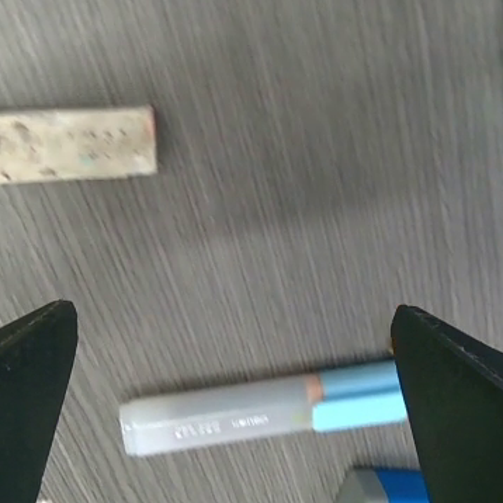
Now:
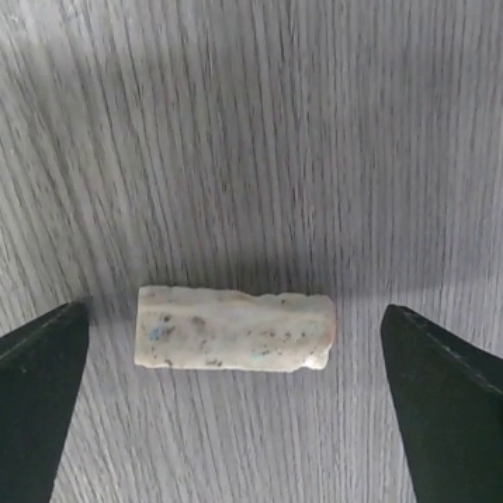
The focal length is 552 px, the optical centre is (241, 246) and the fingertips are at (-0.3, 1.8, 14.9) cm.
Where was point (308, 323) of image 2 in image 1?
[124, 119]
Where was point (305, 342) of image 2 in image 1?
[128, 141]
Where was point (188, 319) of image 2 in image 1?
[11, 126]
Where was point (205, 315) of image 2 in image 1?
[26, 121]
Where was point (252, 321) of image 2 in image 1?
[70, 120]
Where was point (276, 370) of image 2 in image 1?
[109, 176]
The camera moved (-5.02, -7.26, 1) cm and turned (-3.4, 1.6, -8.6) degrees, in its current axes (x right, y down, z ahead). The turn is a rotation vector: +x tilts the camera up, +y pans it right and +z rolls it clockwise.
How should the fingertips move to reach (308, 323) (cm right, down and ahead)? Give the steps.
Same point in image 1: (124, 119)
Lens distortion: small
Without the rotation = (124, 119) rotated by (3.4, -1.6, 8.6) degrees = (129, 66)
Disparity in y = 66 - 323 = -257 px
Pixels from centre = 66 - 246 = -180 px
Depth = (focal length * move down - pixels from centre * move ahead) / disparity = (552 * (-7.26) - (-180) * 1) / (-257) = (-4007.52 - (-180)) / (-257) = -3827.52 / (-257) = 14.9 cm
Right of the camera = (x - centre x) * depth / focal length = (308 - 241) * 14.9 / 552 = 1.8 cm
Down from the camera = (y - centre y) * depth / focal length = (323 - 246) * 14.9 / 552 = 2.1 cm
From the fingertips = (right, down, depth) - fingertips = (1.8, 2.1, 14.9) - (-0.3, 1.8, 14.9) = (2.1, 0.3, 0.0) cm
Between the fingers? maybe
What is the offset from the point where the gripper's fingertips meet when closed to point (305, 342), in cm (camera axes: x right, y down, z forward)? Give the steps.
Same point in image 1: (128, 141)
Lens distortion: small
Without the rotation = (128, 141) rotated by (3.4, -1.6, 8.6) degrees = (130, 89)
Disparity in y = 89 - 342 = -253 px
Pixels from centre = 89 - 246 = -157 px
Depth = (focal length * move down - pixels from centre * move ahead) / disparity = (552 * (-7.26) - (-157) * 1) / (-253) = (-4007.52 - (-157)) / (-253) = -3850.52 / (-253) = 15.2 cm
Right of the camera = (x - centre x) * depth / focal length = (305 - 241) * 15.2 / 552 = 1.8 cm
Down from the camera = (y - centre y) * depth / focal length = (342 - 246) * 15.2 / 552 = 2.6 cm
From the fingertips = (right, down, depth) - fingertips = (1.8, 2.6, 15.2) - (-0.3, 1.8, 14.9) = (2.1, 0.8, 0.3) cm
Between the fingers? maybe
